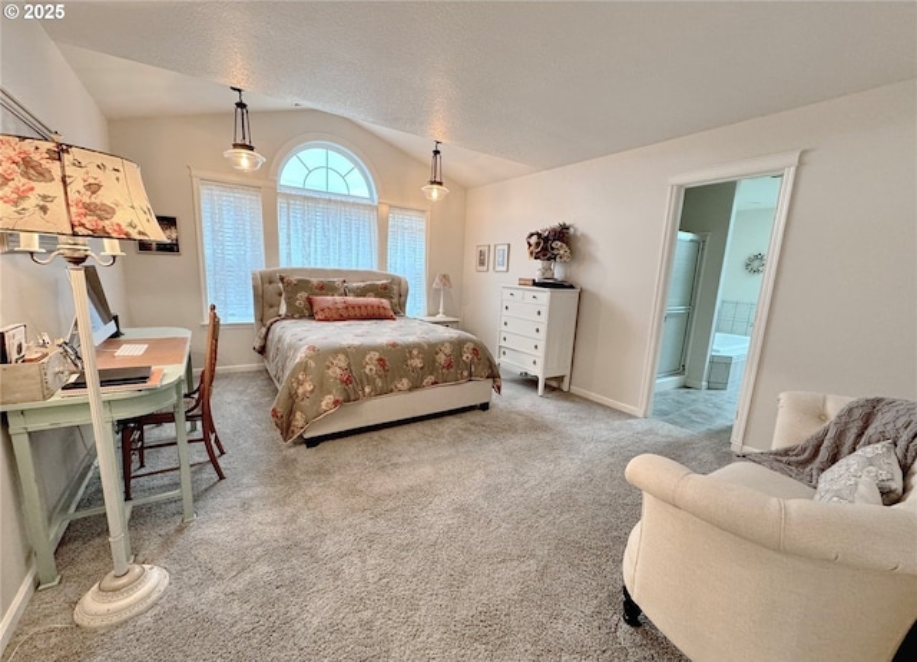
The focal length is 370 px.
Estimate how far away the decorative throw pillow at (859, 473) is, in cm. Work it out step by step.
Edges: (816, 484), (904, 484)
Physical span ≈ 27.3 cm
Span in the image = 904 - 816 = 88 px
Depth = focal length * physical span / span in the image = 370 * 27.3 / 88 = 114.8 cm
